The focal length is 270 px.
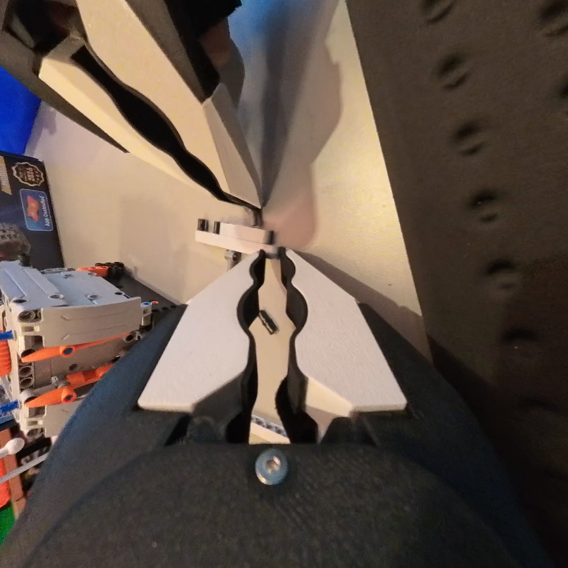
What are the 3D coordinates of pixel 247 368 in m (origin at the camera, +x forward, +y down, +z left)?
(0.072, 0.023, 0.010)

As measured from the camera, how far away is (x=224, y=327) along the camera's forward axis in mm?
84

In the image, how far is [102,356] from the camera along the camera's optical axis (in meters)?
0.189

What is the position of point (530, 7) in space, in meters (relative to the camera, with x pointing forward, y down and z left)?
(0.075, -0.076, -0.067)

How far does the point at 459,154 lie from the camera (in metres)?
0.088

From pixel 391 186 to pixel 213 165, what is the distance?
0.256 feet

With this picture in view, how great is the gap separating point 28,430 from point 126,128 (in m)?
0.185

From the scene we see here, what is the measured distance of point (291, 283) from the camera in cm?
10.5

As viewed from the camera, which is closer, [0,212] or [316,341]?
[316,341]

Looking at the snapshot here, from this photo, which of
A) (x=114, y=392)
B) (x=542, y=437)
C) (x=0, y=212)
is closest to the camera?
(x=114, y=392)

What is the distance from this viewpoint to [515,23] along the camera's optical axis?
7.7 centimetres

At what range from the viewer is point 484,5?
8.0 centimetres

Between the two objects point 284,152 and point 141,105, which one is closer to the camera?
point 141,105

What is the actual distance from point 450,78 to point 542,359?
0.300 ft

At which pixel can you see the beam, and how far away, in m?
(231, 235), 0.168 m

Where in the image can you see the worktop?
[135, 209]

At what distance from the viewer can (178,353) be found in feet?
0.247

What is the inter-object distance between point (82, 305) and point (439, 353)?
7.31 inches

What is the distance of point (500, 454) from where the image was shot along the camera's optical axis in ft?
0.308
